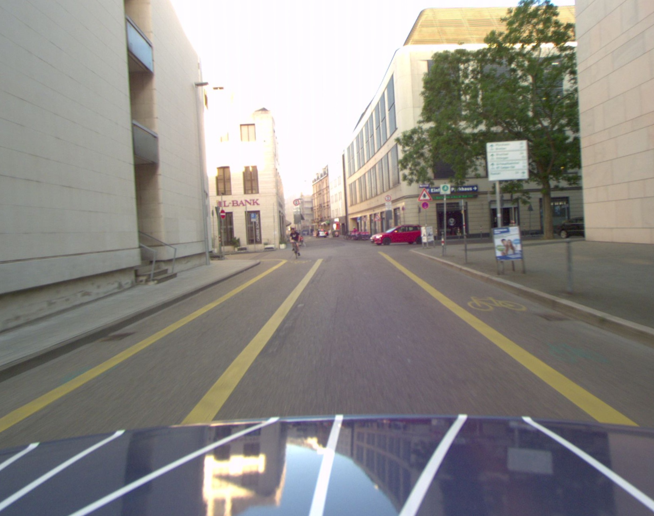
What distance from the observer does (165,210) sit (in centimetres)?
1330

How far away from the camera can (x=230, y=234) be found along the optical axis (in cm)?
3994

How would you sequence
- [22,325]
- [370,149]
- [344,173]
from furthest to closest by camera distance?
1. [344,173]
2. [370,149]
3. [22,325]

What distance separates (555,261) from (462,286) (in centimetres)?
417

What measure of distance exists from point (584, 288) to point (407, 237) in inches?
795

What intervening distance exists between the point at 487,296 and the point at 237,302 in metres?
6.08

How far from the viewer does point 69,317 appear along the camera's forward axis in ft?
27.0

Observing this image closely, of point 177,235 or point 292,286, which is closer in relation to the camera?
point 292,286

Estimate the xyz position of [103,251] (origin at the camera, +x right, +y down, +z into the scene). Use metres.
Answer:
(-5.65, -0.19, 9.45)

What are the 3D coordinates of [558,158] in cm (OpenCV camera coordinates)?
(1516, -652, 2303)

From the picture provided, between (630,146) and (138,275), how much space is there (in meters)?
18.0

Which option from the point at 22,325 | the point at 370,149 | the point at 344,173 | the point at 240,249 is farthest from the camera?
the point at 344,173

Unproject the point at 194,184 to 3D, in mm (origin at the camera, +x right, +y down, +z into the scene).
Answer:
(-6023, -3387, 16633)

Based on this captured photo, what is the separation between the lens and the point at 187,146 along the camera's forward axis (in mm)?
15789

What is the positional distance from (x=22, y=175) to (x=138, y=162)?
205 inches

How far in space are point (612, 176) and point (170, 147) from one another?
17595 mm

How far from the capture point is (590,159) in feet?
50.6

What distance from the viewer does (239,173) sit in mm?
32266

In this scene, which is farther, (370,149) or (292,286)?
(370,149)

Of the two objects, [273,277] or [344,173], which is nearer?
[273,277]

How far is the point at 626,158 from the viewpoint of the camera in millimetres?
13421

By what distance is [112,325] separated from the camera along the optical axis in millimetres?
7480

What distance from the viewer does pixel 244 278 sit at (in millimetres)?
13924
